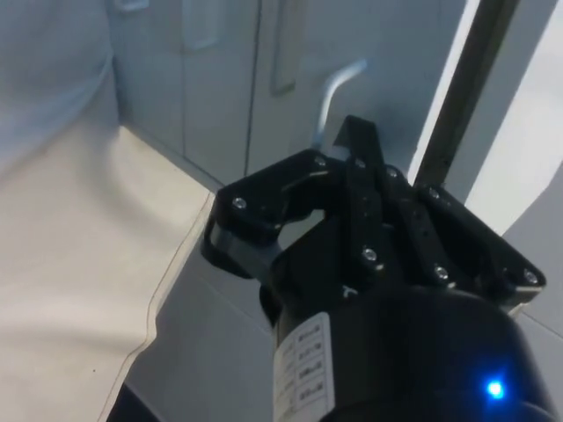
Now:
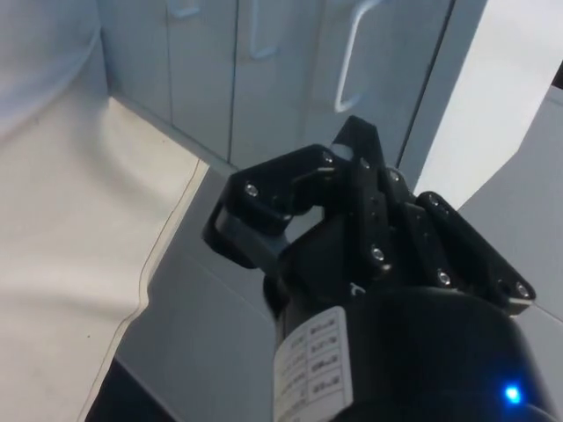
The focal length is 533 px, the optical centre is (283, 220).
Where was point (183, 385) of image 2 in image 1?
[190, 415]
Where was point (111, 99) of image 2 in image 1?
[122, 129]
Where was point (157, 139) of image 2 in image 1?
[168, 169]
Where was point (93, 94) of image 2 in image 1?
[104, 124]
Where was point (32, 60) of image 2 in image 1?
[40, 89]
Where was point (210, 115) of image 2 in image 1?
[225, 148]
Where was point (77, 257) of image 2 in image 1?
[83, 290]
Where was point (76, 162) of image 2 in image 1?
[84, 193]
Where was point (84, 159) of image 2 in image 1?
[93, 190]
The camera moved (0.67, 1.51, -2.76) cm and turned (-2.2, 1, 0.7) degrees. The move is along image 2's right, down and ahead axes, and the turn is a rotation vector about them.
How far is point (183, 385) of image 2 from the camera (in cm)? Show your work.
In image 1: (190, 415)
Lens distortion: small
Corrected for the turn = (190, 415) rotated by (2.2, -1, -0.7) degrees = (184, 394)
Parallax in y = 394 - 385 = 9 px, too small to triangulate
Estimated depth ≈ 153.5 cm
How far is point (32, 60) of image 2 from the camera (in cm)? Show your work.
In image 1: (40, 89)
Lens distortion: small
Corrected for the turn = (40, 89) rotated by (2.2, -1, -0.7) degrees = (24, 69)
Parallax in y = 69 - 60 = 9 px, too small to triangulate
Estimated depth ≈ 46.8 cm
